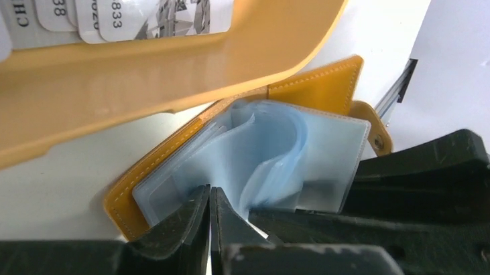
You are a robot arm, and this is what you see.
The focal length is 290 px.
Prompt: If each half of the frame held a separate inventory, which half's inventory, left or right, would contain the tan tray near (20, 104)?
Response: Left.

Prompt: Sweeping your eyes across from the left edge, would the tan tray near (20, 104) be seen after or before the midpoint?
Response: Before.

